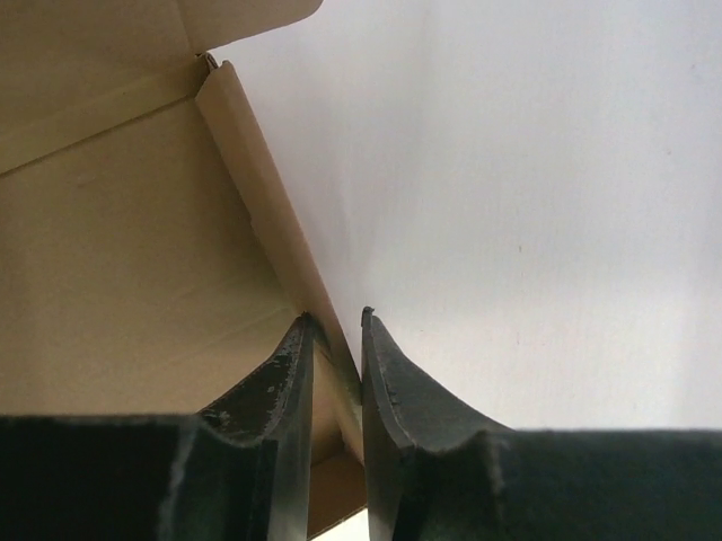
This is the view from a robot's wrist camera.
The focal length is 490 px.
Out of point x=290, y=513 and point x=80, y=163, closest to the camera is point x=290, y=513.
In camera coordinates, point x=273, y=302 has a depth of 15.8 centimeters.
Measured from the camera, the closer of point x=46, y=324 and point x=713, y=300 is point x=46, y=324.
From the lens, point x=328, y=65 is about 15.0 centimeters away.
The range from the camera to point x=202, y=316 is 15.3 centimeters.
